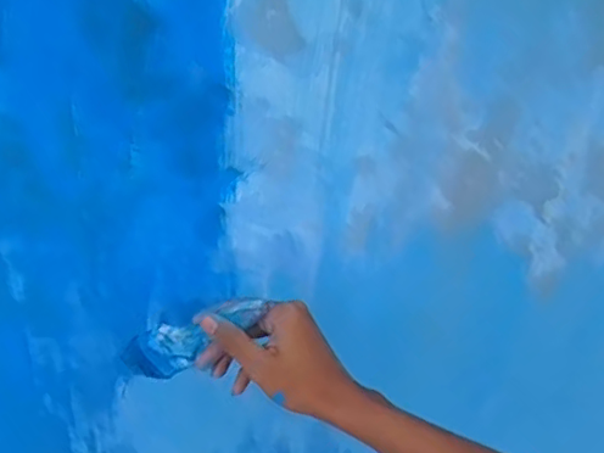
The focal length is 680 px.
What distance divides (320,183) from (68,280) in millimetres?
259

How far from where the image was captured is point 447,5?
53.0 cm

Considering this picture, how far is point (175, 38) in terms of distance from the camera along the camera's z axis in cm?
52.8

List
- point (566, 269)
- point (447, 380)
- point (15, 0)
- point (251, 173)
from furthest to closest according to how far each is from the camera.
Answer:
point (447, 380), point (566, 269), point (251, 173), point (15, 0)

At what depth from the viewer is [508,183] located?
62.0 centimetres

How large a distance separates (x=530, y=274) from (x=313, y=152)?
25.7 cm

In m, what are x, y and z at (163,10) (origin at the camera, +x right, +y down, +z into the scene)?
(-0.105, -0.165, 0.516)

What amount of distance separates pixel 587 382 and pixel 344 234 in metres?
0.358

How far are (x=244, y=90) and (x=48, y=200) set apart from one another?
199 mm

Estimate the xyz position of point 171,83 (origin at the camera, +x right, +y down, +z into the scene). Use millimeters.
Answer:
(-106, -116, 547)

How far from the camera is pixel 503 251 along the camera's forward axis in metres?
0.660

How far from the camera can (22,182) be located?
580 mm

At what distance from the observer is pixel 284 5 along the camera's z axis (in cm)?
51.9

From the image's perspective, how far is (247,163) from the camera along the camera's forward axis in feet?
1.938

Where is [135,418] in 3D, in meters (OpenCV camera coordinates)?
(-0.185, 0.213, 0.751)

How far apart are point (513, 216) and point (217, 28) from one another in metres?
0.317

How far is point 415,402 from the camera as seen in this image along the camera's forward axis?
29.93 inches

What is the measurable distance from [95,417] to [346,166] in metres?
0.404

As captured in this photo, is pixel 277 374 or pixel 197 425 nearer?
pixel 277 374

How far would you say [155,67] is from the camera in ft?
1.767

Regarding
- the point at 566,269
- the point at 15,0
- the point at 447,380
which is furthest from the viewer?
the point at 447,380

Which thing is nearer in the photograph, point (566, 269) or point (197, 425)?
point (566, 269)

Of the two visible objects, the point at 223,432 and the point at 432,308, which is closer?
the point at 432,308
